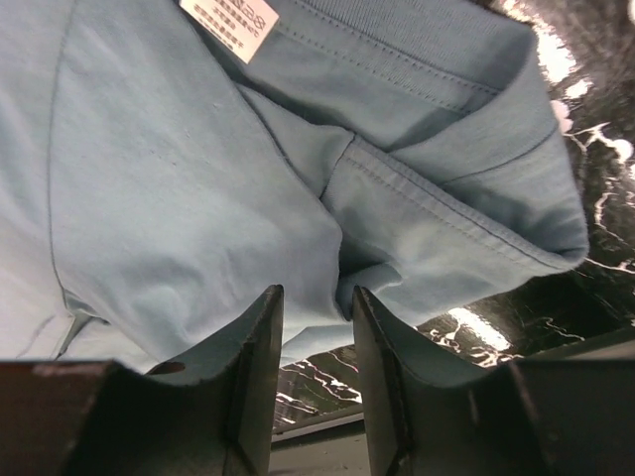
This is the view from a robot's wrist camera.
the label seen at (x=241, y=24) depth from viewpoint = 114 millimetres.
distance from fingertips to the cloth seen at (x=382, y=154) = 57 millimetres.
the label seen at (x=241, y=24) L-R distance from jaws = Left by 22 millimetres.
